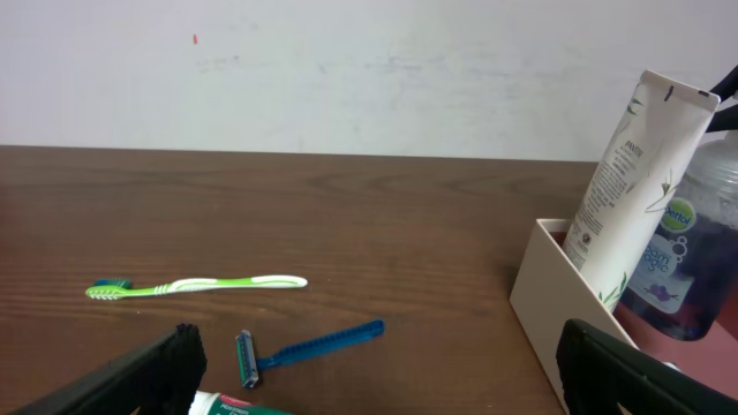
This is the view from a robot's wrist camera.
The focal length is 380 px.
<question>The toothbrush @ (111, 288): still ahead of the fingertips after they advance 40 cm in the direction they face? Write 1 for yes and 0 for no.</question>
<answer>0</answer>
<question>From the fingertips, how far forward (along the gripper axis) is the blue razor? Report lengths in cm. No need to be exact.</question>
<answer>14</answer>
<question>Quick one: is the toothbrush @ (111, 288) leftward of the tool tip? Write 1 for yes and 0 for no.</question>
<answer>1</answer>
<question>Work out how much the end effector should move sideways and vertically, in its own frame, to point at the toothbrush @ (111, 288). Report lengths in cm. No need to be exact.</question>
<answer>23 to the left, 14 down</answer>
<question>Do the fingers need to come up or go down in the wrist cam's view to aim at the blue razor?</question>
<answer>down</answer>
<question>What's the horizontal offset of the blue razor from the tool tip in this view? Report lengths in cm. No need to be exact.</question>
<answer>5 to the left</answer>
